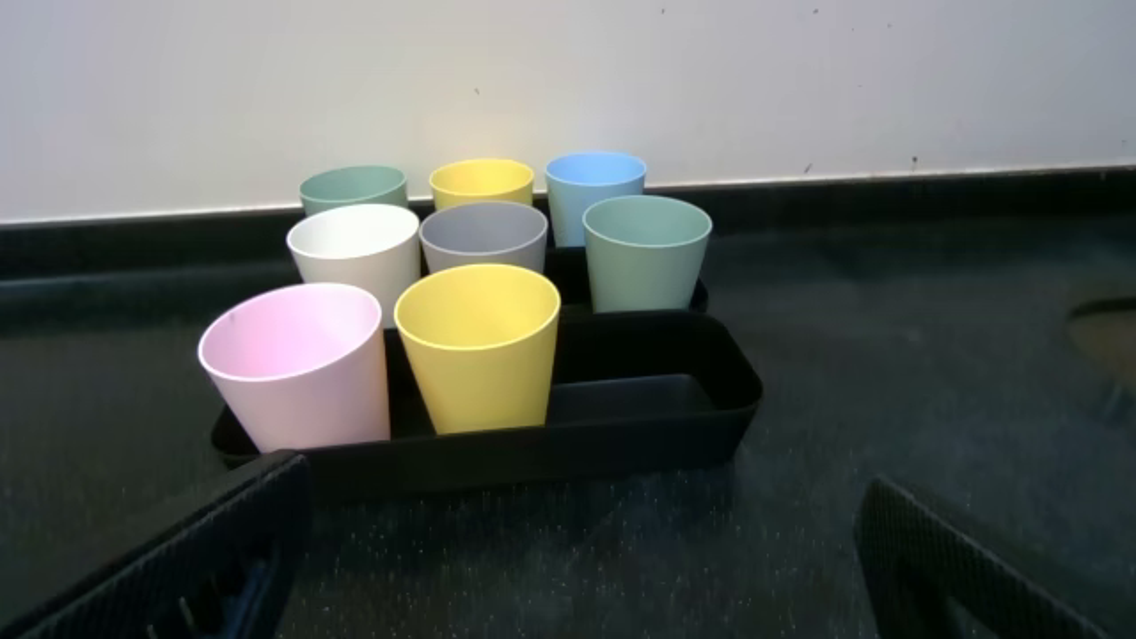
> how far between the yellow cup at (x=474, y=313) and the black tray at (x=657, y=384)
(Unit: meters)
Approx. 0.120 meters.
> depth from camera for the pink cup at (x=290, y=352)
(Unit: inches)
Approx. 10.7 inches.
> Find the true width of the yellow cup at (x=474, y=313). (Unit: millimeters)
Approx. 62 millimeters.
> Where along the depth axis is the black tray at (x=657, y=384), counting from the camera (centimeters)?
Approx. 34.1 centimeters.
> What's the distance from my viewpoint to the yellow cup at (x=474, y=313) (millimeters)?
Approx. 294 millimeters.
